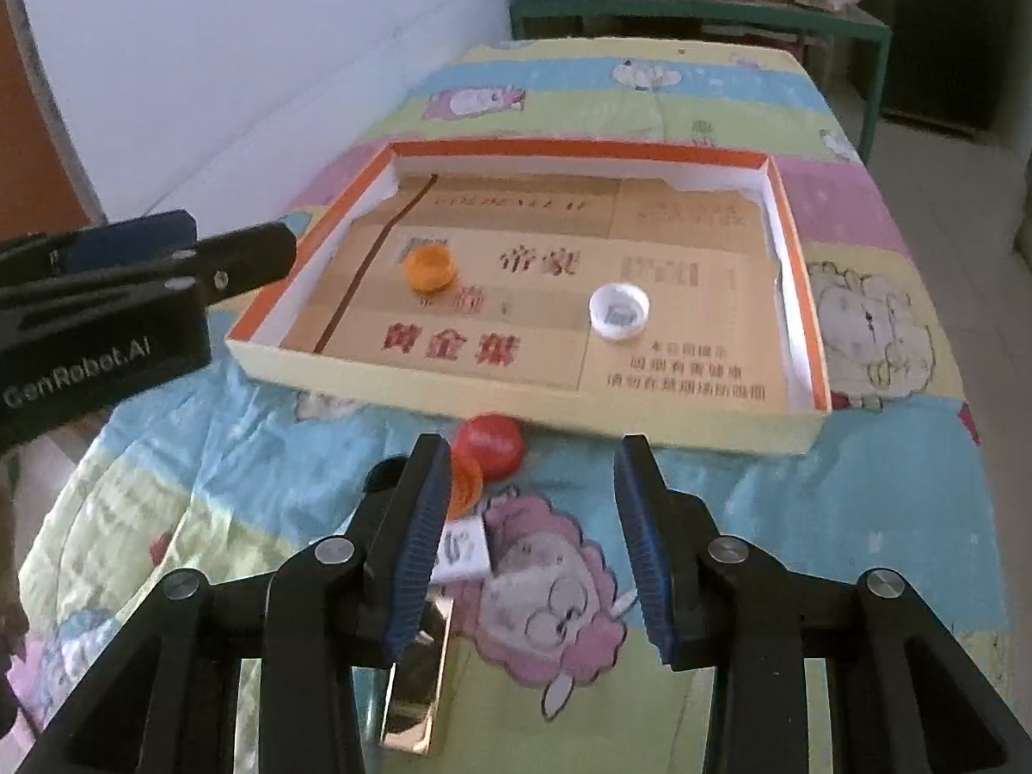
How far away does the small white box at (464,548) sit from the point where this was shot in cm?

That's 18.9 cm.

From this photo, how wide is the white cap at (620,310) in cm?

Something like 3.1 cm.

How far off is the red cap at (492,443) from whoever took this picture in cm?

About 22.0 cm from the camera.

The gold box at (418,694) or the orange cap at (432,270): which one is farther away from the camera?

The more distant is the orange cap.

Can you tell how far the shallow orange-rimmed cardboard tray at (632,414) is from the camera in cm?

The shallow orange-rimmed cardboard tray at (632,414) sits about 21.2 cm away.

